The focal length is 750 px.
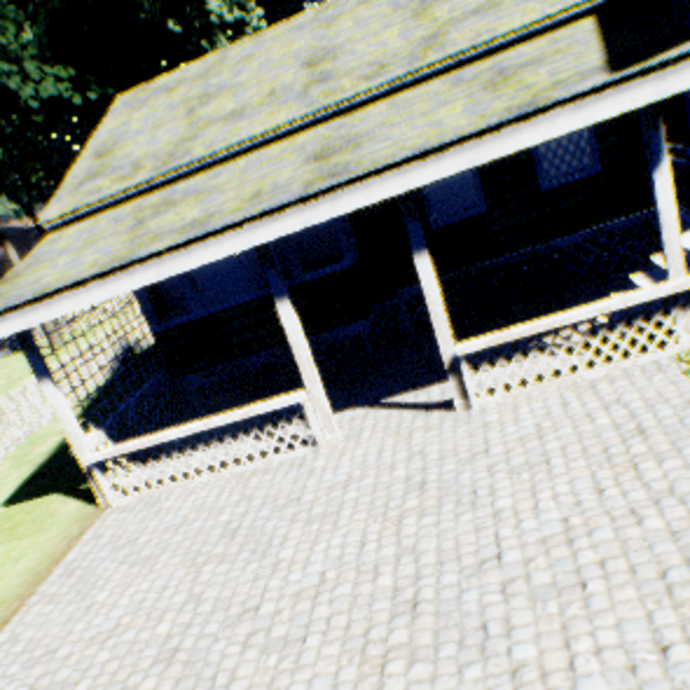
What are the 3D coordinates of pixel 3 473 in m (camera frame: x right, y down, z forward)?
(-7.90, 3.01, 16.74)

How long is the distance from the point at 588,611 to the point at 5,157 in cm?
3804

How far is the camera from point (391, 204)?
14719mm

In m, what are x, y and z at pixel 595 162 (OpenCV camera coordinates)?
(4.33, -2.99, 14.15)

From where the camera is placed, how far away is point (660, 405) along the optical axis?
350 inches

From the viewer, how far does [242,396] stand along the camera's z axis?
15.0 meters

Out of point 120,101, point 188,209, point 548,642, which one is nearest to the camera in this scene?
point 548,642

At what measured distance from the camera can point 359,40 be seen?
1543 centimetres

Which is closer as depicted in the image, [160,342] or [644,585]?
[644,585]

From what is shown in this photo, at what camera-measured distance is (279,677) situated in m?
6.08

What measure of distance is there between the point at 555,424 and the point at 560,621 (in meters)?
3.95

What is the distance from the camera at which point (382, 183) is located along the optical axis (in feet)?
31.7

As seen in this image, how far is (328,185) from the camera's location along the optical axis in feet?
31.7

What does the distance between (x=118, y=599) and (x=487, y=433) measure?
5115 mm

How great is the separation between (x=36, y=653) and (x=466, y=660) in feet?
17.0

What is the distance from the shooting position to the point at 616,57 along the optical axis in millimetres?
9823

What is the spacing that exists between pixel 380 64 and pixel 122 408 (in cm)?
736

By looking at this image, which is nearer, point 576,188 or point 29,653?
point 29,653

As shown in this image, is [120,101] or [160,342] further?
[120,101]

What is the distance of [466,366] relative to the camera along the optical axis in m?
10.6

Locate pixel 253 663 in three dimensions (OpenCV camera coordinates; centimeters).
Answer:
(-84, 292, 640)

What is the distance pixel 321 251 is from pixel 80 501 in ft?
46.6

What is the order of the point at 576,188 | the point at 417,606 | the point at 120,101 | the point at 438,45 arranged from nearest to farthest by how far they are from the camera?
the point at 417,606, the point at 438,45, the point at 576,188, the point at 120,101
